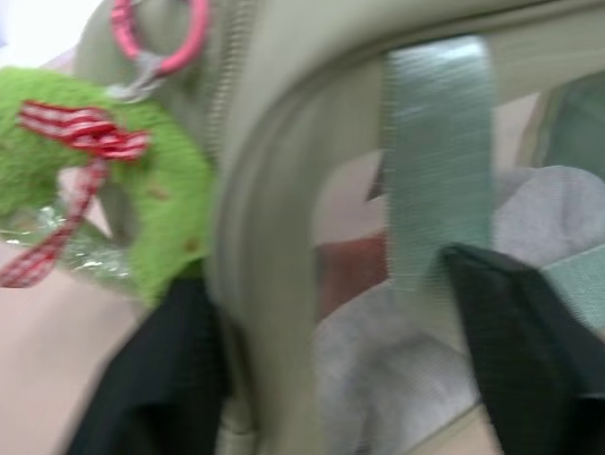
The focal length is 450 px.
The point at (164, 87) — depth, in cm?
9.6 centimeters

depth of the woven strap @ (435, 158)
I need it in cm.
9.2 centimeters

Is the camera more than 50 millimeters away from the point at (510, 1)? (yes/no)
Yes

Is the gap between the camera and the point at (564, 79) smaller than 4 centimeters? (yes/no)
No

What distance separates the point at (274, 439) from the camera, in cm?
9.7 centimeters

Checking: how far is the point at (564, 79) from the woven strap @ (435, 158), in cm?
4.0 centimeters

